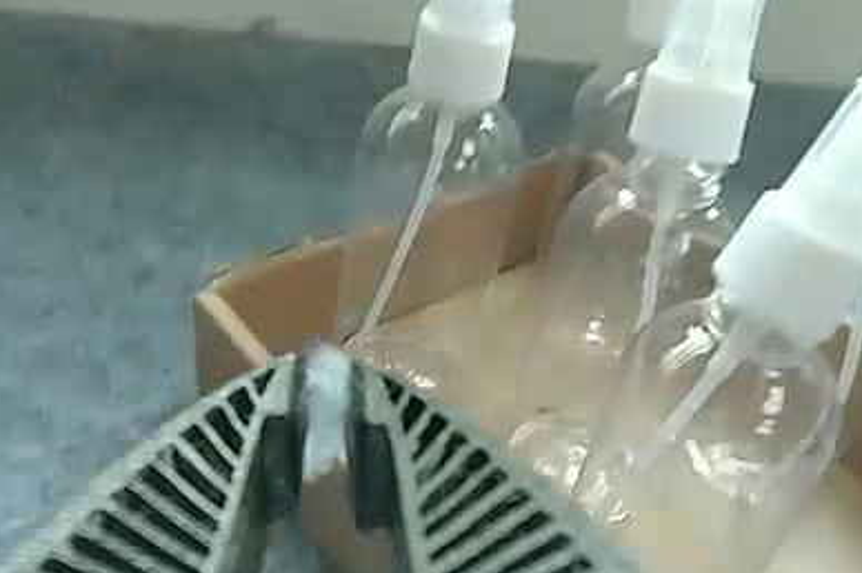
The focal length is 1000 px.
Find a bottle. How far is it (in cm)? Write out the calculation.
Position in the image: (440, 167)
Edge pixels: (366, 126), (525, 165)
Apparent size = √((525 − 366)² + (165 − 126)²) = 164 px
Real size ≈ 4.0 cm
Depth = focal length × real size / apparent size = 1000 × 4.0 / 164 = 24.4 cm
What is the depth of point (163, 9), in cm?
45.6
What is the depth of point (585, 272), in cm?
23.2
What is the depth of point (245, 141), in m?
0.39
